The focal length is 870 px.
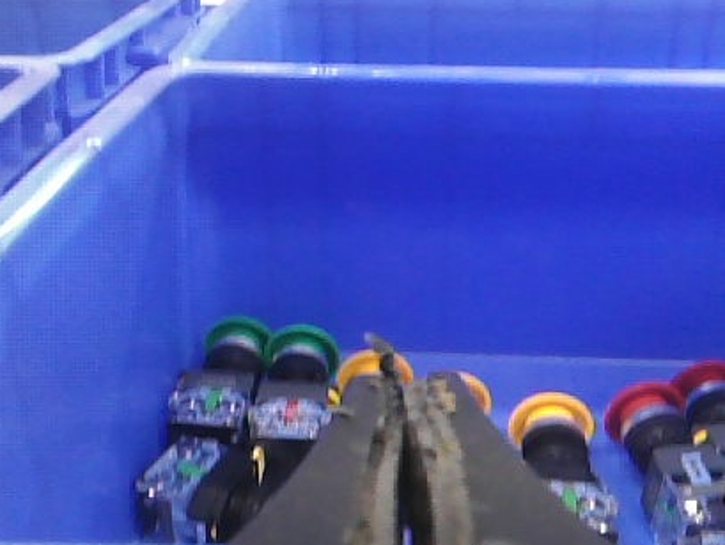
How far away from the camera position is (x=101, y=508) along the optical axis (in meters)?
0.328

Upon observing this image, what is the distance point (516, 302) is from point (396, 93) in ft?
0.433

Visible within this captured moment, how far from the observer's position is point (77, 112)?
0.457 meters

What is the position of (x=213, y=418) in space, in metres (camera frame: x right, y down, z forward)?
(-0.066, 0.064, 0.393)

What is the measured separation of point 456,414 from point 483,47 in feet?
2.047

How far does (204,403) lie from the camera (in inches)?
15.79

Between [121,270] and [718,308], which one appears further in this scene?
[718,308]

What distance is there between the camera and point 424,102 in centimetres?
41.9

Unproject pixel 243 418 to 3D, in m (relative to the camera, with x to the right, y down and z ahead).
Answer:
(-0.053, 0.065, 0.397)

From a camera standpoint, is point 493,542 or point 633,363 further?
point 633,363

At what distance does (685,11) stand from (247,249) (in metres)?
0.419

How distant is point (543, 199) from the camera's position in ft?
1.441

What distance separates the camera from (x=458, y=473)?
0.283ft

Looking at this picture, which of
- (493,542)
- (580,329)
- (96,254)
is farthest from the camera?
(580,329)

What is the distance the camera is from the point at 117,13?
0.697 m

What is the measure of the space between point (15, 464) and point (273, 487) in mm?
124

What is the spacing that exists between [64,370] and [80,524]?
0.055 metres

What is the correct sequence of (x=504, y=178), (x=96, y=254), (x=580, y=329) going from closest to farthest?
(x=96, y=254), (x=504, y=178), (x=580, y=329)

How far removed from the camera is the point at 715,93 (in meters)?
0.412

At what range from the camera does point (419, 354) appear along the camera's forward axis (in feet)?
1.587

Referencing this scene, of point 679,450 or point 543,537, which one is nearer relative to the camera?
point 543,537

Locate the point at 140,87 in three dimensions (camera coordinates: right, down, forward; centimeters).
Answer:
(-9.9, -8.3, 39.4)

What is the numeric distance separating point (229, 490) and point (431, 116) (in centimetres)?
19.6
